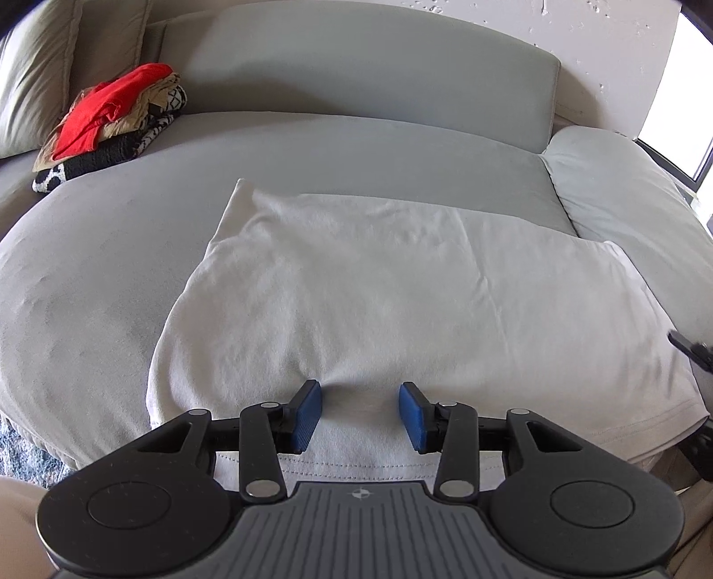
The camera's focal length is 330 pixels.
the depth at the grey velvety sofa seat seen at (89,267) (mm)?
roughly 201 mm
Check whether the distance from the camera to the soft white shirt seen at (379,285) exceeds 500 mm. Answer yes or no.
no
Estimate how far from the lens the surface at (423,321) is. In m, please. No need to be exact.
roughly 0.19 m
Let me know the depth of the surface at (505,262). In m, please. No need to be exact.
roughly 0.26 m
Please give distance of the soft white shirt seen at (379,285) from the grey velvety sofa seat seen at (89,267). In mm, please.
roughly 242 mm
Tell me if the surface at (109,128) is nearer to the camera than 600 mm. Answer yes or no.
yes
